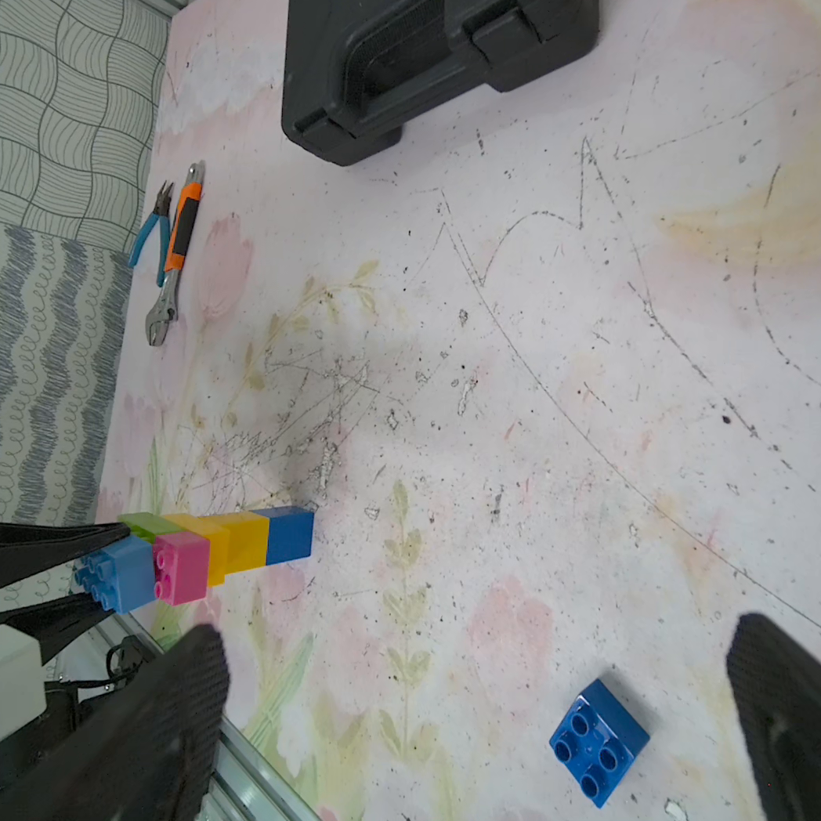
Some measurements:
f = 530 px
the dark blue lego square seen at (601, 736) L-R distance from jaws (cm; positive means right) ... 5.8
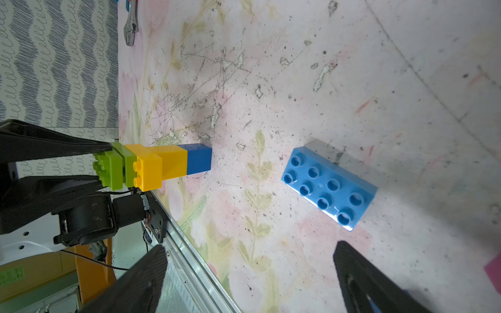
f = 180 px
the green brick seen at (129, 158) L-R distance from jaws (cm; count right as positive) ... -12.1
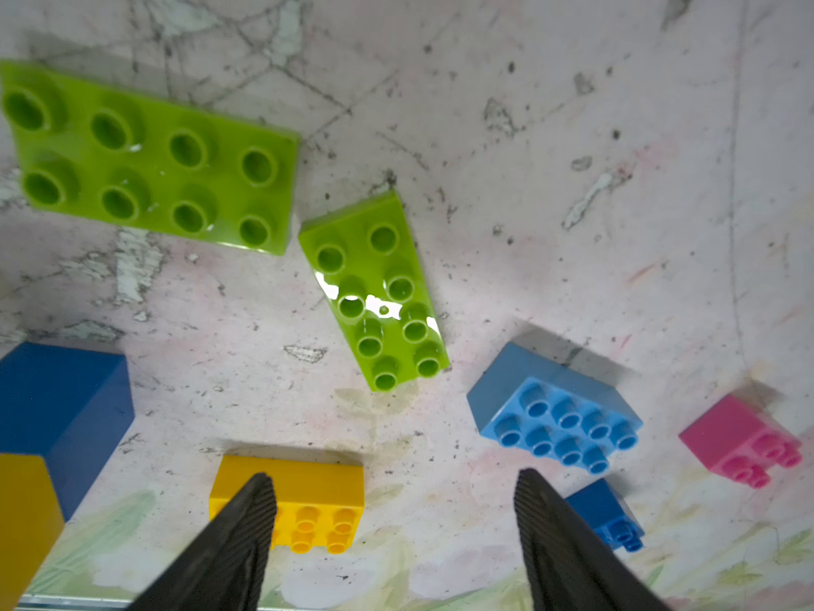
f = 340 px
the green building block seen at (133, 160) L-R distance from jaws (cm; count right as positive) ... -6.5
